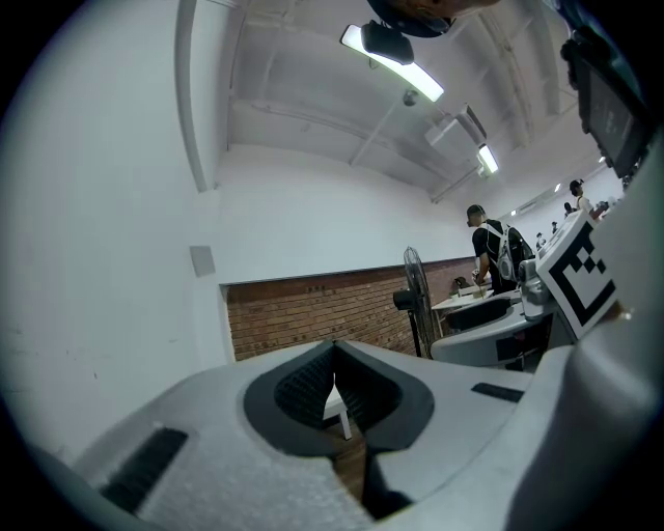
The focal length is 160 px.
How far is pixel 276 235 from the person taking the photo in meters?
1.33

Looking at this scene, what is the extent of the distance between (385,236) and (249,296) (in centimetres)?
166.6

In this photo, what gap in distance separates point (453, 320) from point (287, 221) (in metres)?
1.46

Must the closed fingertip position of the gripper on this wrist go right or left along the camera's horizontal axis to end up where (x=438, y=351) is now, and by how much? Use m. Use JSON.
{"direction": "right", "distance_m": 0.088}

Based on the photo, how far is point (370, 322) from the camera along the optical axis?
1.60 metres

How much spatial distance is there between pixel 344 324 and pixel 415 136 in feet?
9.54

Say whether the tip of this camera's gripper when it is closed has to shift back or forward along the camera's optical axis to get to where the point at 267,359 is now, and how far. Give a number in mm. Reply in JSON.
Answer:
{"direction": "back", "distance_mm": 34}

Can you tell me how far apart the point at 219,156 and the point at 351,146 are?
170.5 cm

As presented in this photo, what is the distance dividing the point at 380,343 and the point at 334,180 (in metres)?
2.04

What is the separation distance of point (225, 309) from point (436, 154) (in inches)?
151.98

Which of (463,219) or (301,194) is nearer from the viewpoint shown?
(301,194)

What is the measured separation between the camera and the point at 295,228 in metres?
1.43

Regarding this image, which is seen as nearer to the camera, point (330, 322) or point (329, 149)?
point (330, 322)

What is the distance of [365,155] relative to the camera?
208.8cm

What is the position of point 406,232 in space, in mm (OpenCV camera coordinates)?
(1098, -479, 2152)

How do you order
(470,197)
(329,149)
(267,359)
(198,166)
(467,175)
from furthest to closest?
1. (470,197)
2. (467,175)
3. (329,149)
4. (198,166)
5. (267,359)

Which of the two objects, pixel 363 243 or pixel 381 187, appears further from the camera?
pixel 381 187

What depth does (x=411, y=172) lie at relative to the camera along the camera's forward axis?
2579 millimetres

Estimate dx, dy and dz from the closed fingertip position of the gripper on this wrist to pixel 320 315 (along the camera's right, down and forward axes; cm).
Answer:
(-11.6, 42.1, 130.6)

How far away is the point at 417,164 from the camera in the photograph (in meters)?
2.40

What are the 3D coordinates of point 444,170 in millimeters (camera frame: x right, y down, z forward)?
(2424, -2038, 2624)

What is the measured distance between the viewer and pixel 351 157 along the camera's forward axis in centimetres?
208.3

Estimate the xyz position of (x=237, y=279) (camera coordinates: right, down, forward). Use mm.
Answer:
(-724, 110, 1089)

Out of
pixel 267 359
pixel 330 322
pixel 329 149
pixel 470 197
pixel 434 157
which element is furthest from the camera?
pixel 470 197

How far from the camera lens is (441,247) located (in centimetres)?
252.8

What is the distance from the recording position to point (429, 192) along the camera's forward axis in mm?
3164

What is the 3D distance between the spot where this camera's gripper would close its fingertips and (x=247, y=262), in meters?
1.25
